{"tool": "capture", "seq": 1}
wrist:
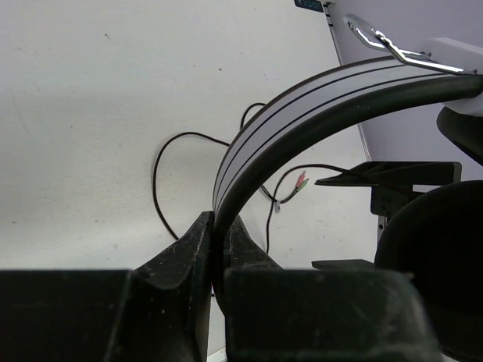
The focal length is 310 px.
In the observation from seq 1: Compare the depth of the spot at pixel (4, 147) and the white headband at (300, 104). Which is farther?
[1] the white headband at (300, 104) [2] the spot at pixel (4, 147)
[2]
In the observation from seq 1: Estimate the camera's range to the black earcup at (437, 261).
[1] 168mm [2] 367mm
[1]
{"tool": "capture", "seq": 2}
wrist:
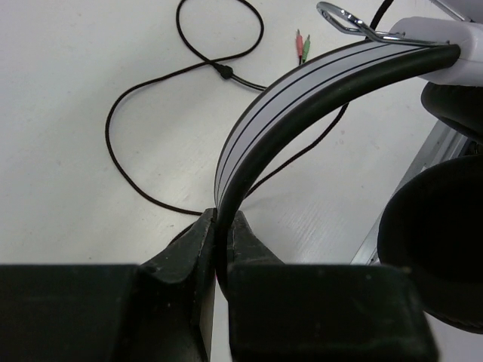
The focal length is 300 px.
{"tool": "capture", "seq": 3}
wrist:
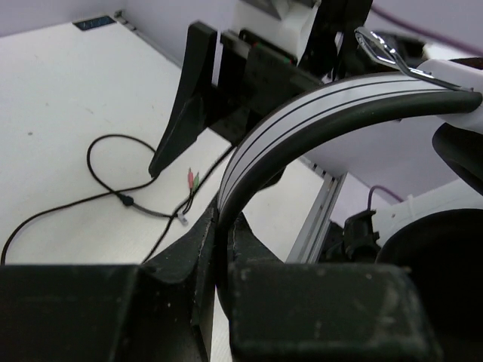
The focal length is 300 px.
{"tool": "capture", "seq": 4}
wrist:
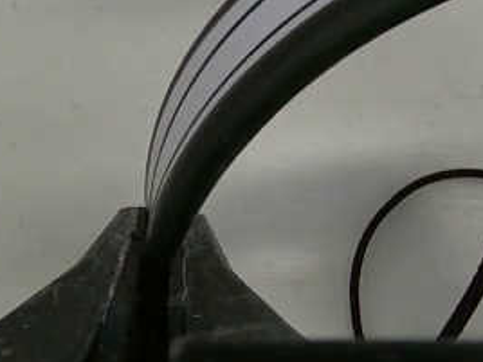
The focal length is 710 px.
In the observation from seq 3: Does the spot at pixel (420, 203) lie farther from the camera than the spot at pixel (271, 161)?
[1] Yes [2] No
[1]
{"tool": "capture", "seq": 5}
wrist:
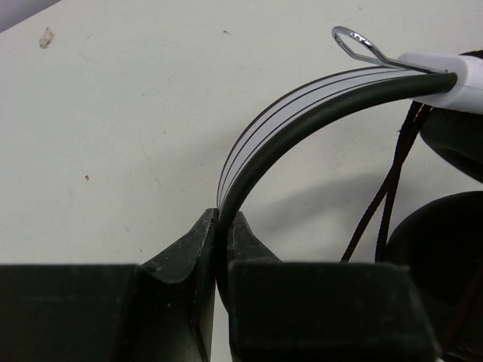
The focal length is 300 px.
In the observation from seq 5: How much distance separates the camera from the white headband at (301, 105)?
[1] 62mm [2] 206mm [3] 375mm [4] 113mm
[4]
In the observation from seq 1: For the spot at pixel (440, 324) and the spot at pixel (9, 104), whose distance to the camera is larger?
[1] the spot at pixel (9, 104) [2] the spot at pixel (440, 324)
[1]
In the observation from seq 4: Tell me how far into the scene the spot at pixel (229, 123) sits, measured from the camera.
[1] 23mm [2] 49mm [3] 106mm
[3]
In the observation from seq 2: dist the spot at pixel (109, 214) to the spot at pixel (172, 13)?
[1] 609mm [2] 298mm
[2]
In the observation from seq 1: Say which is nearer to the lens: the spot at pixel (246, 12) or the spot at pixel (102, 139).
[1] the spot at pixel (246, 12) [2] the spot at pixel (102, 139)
[2]
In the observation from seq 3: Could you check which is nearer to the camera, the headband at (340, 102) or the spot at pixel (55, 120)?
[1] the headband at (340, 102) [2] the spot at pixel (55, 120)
[1]
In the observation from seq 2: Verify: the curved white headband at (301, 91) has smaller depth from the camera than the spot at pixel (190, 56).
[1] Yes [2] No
[1]
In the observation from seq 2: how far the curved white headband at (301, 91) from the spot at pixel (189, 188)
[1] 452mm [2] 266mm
[2]
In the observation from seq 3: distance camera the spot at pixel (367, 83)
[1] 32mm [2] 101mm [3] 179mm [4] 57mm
[2]
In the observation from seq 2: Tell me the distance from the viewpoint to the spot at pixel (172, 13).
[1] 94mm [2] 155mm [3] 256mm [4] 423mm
[4]
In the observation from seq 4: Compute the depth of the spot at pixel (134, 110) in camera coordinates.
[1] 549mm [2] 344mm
[2]
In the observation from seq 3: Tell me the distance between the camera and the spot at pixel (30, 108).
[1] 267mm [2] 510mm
[2]
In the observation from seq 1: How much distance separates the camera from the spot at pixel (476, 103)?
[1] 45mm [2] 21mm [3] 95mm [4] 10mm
[3]
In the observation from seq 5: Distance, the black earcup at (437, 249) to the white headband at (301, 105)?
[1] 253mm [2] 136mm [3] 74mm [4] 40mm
[2]
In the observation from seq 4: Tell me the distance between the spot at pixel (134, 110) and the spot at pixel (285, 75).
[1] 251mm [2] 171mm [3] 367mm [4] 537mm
[1]
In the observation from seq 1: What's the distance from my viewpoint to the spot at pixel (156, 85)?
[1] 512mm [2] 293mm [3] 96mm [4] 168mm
[1]
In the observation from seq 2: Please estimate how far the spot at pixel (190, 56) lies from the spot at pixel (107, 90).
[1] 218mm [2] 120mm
[2]
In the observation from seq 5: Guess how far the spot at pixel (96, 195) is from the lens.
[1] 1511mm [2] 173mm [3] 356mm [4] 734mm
[3]
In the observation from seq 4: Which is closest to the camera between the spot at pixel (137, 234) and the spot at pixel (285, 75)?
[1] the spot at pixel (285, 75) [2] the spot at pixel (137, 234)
[1]
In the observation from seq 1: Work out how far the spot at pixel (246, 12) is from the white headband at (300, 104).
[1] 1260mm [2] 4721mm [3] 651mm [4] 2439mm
[3]
